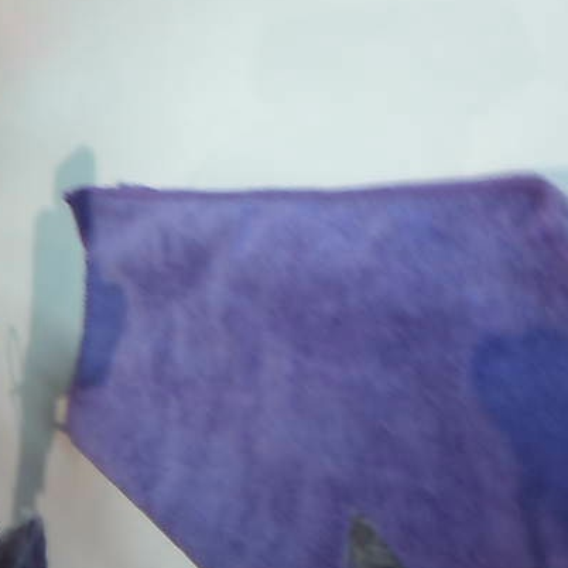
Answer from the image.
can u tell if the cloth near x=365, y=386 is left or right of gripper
Right
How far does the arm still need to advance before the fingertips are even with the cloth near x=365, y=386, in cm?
8.6 centimeters
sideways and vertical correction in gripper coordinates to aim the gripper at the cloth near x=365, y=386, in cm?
Right 3.9 centimeters, then down 5.0 centimeters
